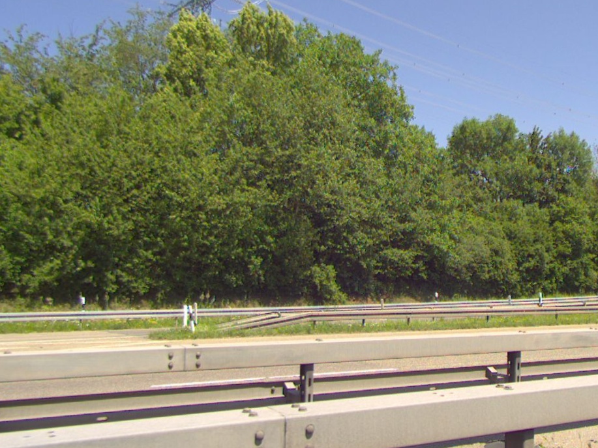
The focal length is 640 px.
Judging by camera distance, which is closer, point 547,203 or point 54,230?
point 54,230

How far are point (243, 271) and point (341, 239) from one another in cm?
601

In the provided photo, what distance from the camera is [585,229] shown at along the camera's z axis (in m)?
50.8

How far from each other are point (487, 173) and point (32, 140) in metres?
35.7

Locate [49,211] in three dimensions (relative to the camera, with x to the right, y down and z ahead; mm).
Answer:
(-11435, -494, 31763)

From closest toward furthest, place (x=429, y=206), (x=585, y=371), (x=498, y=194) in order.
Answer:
1. (x=585, y=371)
2. (x=429, y=206)
3. (x=498, y=194)

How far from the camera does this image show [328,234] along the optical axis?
1499 inches

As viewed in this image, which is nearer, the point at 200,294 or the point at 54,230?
the point at 54,230

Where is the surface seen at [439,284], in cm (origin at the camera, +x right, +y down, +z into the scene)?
(987, 407, 4401)

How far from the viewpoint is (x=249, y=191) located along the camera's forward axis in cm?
3384

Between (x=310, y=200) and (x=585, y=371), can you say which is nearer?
(x=585, y=371)

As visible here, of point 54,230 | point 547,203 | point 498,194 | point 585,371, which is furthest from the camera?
point 498,194

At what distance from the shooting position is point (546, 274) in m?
49.4

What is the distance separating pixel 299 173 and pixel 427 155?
548 inches

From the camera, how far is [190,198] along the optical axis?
32928mm

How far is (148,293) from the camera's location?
3360cm

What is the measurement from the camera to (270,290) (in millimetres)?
37454

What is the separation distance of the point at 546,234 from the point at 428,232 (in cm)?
1298

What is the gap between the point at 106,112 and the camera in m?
32.4

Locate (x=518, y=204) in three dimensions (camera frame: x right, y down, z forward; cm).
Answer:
(1784, -154, 5045)

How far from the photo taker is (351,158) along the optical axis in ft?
136

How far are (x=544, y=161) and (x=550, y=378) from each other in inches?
2054

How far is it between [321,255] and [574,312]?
52.3 ft
